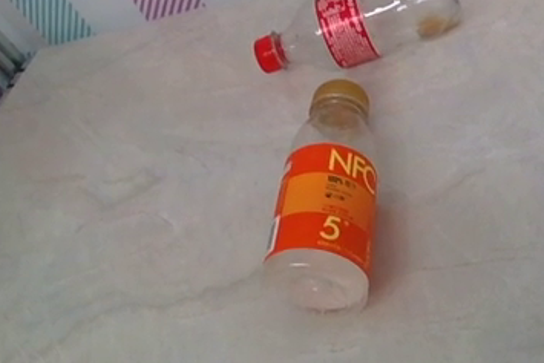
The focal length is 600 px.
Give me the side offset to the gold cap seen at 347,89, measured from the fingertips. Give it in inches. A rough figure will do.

Probably 2 inches right.

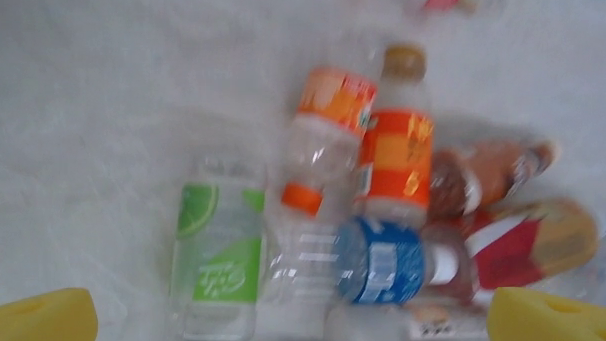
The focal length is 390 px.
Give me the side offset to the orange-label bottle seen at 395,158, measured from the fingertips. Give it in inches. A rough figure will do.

Probably 3 inches right.

